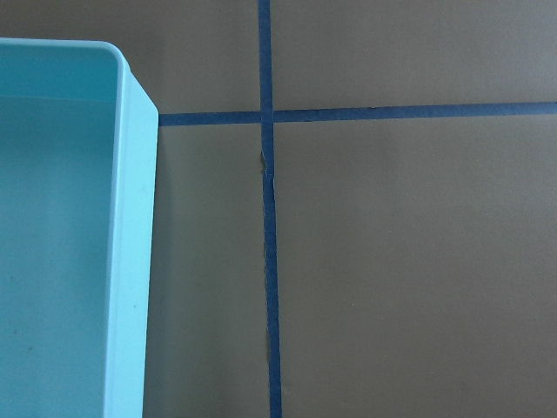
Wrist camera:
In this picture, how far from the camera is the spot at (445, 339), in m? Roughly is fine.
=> The spot at (445, 339) lies at roughly 0.35 m from the camera.
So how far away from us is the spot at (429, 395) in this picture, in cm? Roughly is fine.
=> Looking through the camera, the spot at (429, 395) is about 35 cm away.
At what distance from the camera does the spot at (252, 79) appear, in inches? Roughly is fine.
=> The spot at (252, 79) is at a depth of 14 in.
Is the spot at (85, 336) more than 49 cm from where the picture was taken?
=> Nope.
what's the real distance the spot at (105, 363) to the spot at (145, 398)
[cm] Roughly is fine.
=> The actual distance between the spot at (105, 363) and the spot at (145, 398) is close to 13 cm.
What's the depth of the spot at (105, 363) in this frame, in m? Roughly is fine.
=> The range from the camera to the spot at (105, 363) is 0.24 m.
